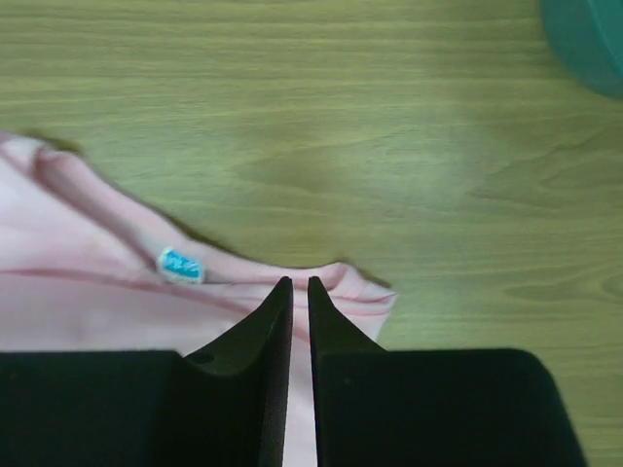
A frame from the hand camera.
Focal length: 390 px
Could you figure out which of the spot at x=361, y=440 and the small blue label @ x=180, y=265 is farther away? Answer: the small blue label @ x=180, y=265
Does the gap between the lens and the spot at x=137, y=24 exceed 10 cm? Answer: yes
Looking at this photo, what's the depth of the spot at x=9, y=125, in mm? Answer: 207 mm
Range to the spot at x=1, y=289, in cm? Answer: 20.6 cm
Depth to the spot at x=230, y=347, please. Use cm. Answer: 8.2 cm
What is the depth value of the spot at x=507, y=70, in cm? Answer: 20.3 cm
